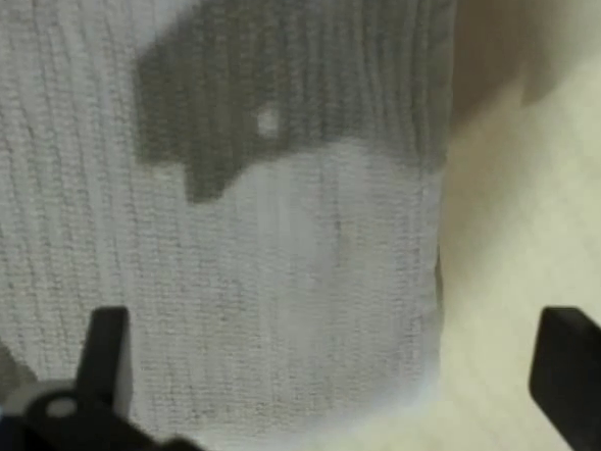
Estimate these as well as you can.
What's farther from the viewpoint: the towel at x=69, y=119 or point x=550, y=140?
Point x=550, y=140
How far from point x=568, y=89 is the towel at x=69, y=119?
Around 177mm
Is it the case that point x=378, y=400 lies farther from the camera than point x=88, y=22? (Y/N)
Y
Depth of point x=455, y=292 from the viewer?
Around 293mm
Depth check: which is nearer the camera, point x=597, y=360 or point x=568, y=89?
Point x=597, y=360
